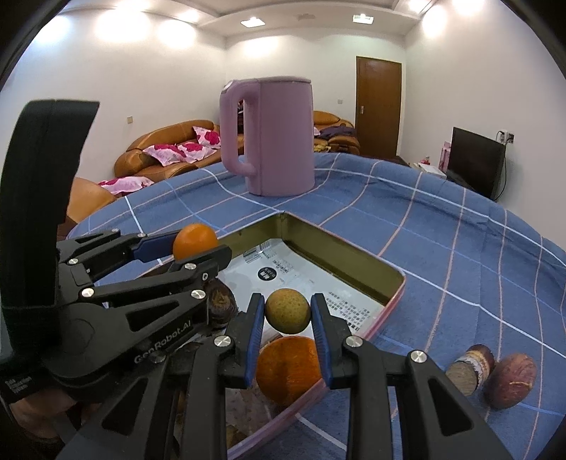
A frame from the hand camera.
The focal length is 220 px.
Which is closer: the tray at 357,264, the greenish-brown fruit at 287,310?
Answer: The greenish-brown fruit
which one is more distant the spot at pixel 159,117 or the spot at pixel 105,272
Answer: The spot at pixel 159,117
Give me the depth of the tin at 386,280.
Answer: Approx. 6.6 inches
From the camera, how far is the spot at pixel 189,186?
Answer: Approx. 15.2 inches
how far away is the spot at pixel 403,115 from the camera in this shot
Answer: Approx. 125.7 inches
Which is closer to where the photo was taken from, the spot at pixel 244,184 or the spot at pixel 347,78?
Answer: The spot at pixel 244,184
